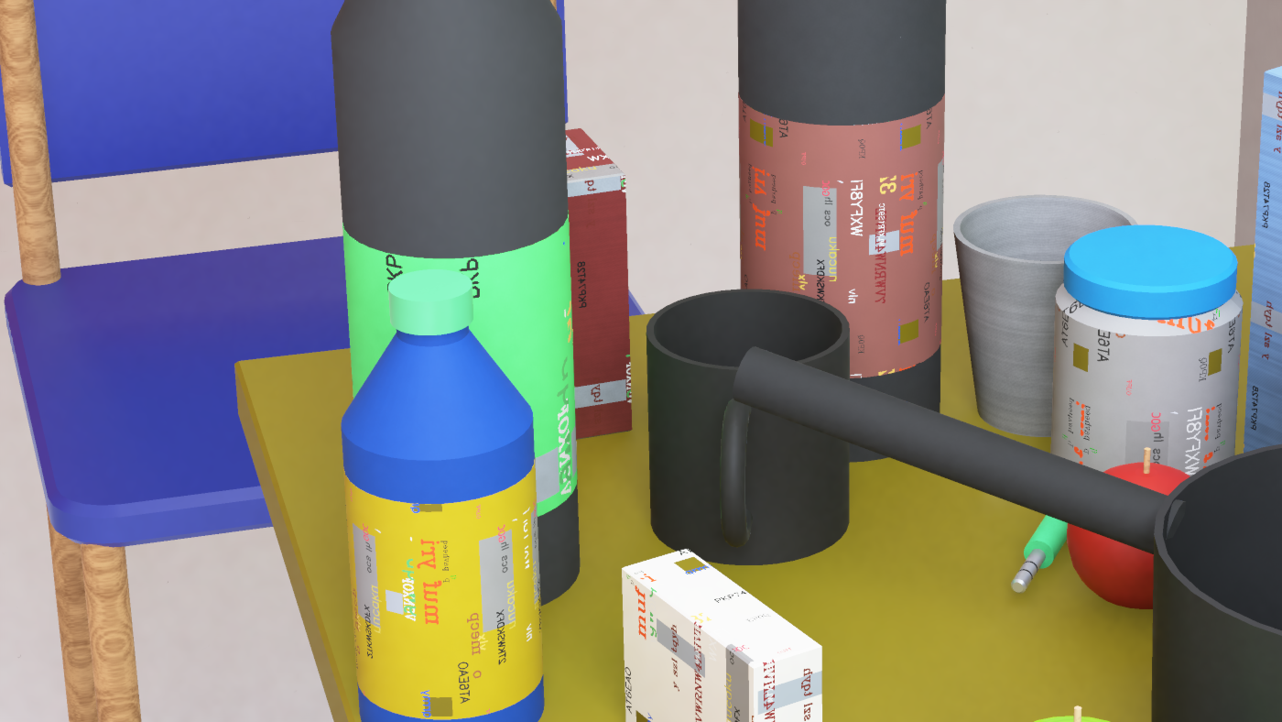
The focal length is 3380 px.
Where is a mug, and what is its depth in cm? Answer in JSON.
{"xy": [734, 451], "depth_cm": 132.2}
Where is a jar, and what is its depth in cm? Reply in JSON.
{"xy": [1146, 349], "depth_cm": 137.6}
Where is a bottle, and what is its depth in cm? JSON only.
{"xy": [442, 521], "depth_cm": 120.6}
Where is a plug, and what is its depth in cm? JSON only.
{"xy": [1040, 551], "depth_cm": 136.4}
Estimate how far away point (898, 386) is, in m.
1.456
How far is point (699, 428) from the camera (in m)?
1.359
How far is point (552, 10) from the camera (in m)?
1.281
